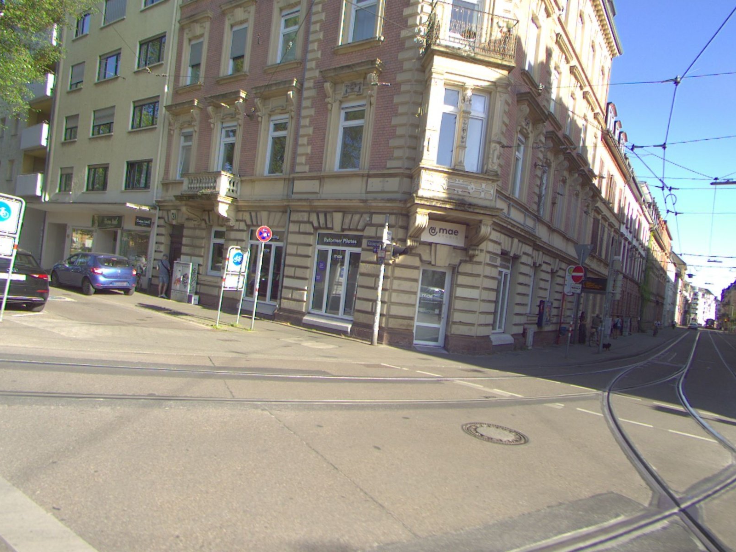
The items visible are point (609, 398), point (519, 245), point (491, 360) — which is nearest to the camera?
point (609, 398)

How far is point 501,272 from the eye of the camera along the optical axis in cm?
1550

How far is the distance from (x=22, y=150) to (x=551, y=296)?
32.1 metres

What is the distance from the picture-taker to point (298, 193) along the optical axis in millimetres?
15114

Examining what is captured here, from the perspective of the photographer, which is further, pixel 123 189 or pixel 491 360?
pixel 123 189

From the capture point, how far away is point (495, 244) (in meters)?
13.6

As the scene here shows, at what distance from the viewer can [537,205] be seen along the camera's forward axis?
16391 mm

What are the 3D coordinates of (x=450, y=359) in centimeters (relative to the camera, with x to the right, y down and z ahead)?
(214, 208, 1161)

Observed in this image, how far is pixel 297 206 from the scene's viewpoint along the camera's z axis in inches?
593

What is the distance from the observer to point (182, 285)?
18.0 m

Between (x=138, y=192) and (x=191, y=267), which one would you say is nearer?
(x=191, y=267)

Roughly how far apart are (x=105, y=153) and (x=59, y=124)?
614 cm

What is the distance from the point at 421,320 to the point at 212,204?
9461mm

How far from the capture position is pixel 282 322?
15.0 metres

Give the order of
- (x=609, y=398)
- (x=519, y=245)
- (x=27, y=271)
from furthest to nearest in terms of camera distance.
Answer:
(x=519, y=245) > (x=27, y=271) > (x=609, y=398)

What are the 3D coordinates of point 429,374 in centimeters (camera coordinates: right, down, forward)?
(121, 184, 872)

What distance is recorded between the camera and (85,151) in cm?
2452

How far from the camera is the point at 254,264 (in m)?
16.8

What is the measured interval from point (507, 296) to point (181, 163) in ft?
47.6

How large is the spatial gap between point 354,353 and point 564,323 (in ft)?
50.0

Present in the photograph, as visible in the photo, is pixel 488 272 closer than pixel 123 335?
No

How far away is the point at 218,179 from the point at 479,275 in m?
9.80

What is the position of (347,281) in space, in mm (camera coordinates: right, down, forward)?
(-607, 168, 13932)
